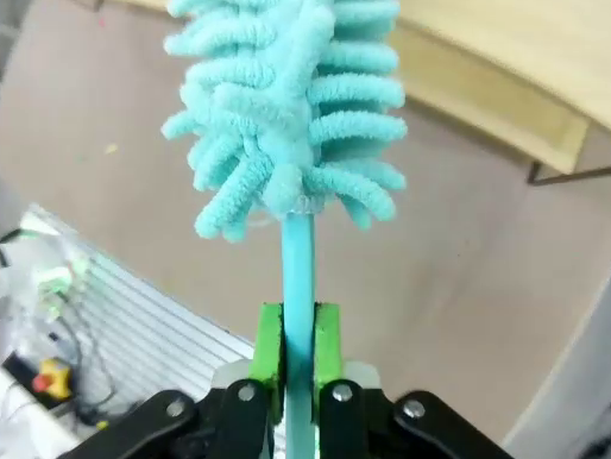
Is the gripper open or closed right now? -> It's closed on the handle of the duster.
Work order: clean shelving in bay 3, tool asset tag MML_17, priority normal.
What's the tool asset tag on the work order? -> MML_17
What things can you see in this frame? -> A fluffy turquoise duster, black gripper jaws with green pads, light wood furniture, a ridged metal surface, some cables and a red and yellow button.
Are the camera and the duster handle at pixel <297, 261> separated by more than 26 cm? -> Nope.
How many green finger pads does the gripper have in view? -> There are two green finger pads.
